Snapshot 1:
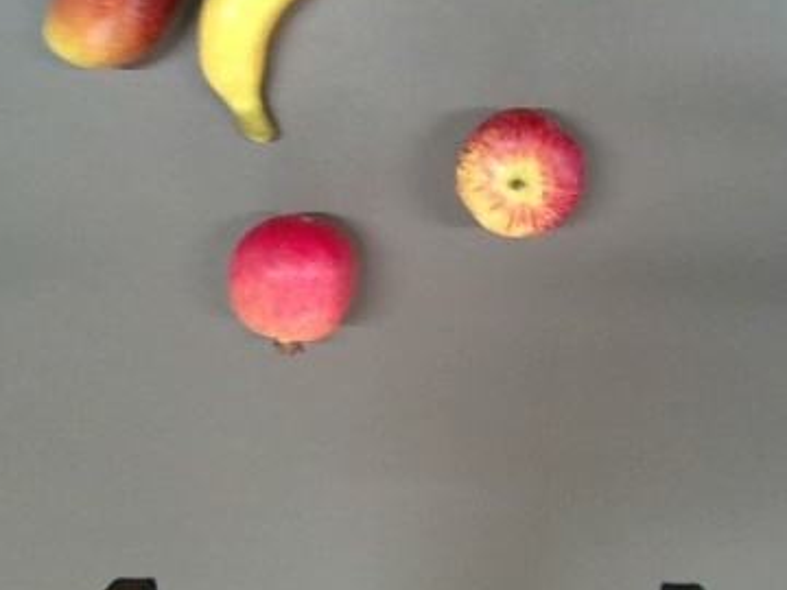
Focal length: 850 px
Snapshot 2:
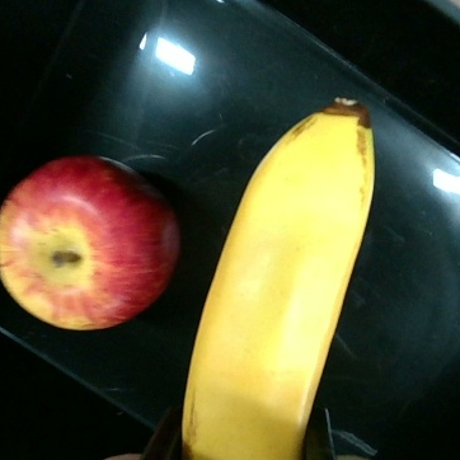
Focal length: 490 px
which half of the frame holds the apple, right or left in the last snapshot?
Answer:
left
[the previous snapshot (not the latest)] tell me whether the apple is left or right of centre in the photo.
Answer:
right
